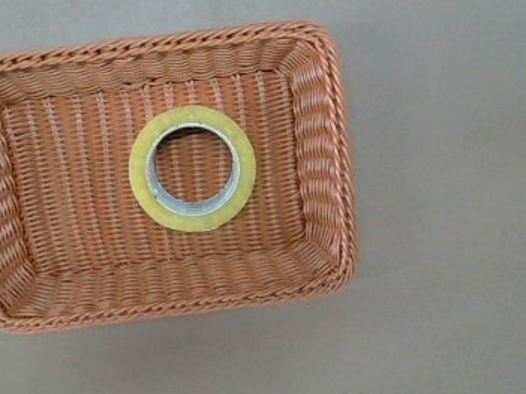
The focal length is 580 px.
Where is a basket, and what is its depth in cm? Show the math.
Position in the image: (2, 202)
Endpoints: (134, 39), (168, 314)
Apparent span = √((168 − 134)² + (314 − 39)²) = 277 px
Real span ≈ 24.2 cm
Depth = focal length × real span / apparent span = 580 × 24.2 / 277 = 50.7 cm
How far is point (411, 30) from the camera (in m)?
0.556
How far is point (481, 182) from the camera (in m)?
0.579
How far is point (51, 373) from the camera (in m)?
0.588
